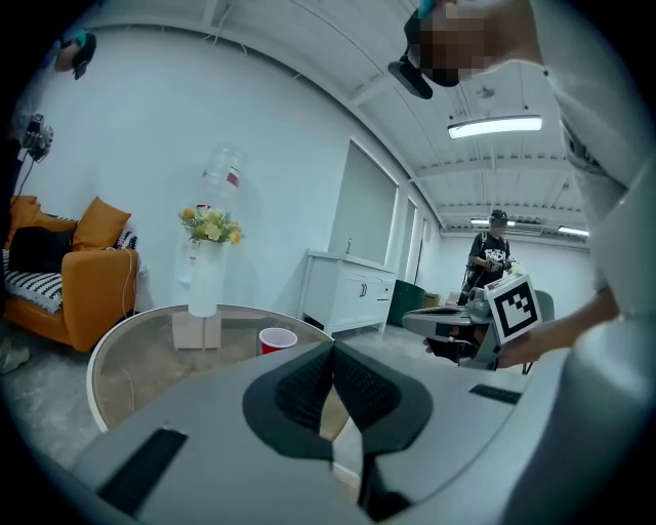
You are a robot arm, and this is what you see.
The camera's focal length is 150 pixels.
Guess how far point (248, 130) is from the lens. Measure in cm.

About 99.6 cm.

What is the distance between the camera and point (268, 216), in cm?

It's 124.0 cm away.

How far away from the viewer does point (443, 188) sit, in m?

Its depth is about 2.896 m.

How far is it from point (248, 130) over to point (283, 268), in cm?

127.6 cm

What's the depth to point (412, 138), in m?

I'd estimate 1.912 m.

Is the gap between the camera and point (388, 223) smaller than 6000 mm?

Yes

